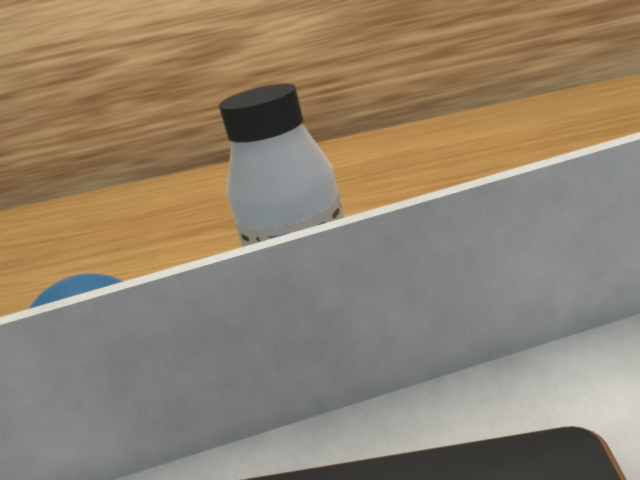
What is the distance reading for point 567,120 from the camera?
0.475 meters

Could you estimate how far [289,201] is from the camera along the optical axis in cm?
24.5

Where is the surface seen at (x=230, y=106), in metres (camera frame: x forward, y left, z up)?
(0.242, 0.033, 0.049)

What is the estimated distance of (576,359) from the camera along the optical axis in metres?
0.241

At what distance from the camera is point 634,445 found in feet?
0.659

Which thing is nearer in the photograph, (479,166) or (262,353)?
(262,353)

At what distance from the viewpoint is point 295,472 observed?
211 millimetres

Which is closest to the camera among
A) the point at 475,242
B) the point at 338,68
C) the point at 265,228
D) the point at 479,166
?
the point at 475,242

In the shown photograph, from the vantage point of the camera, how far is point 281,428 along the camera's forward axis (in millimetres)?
243

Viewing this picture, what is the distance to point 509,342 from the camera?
249 millimetres

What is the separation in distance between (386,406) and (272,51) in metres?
0.385

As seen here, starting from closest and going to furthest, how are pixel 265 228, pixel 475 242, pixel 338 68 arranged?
pixel 475 242
pixel 265 228
pixel 338 68

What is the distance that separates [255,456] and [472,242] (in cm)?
10.8

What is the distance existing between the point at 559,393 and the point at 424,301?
5.6cm

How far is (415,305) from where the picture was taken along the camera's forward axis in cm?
23.5

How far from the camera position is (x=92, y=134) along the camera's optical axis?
58.2 cm

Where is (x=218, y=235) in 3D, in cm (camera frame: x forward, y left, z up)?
(42.8, 6.6, 0.3)

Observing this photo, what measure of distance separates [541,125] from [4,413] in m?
0.397

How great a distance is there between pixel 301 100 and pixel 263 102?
1.115ft

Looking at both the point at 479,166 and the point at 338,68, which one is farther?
the point at 338,68

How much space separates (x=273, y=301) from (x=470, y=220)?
7.3cm

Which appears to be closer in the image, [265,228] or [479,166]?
[265,228]

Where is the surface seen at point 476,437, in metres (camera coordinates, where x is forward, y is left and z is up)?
(0.218, -0.052, -0.066)
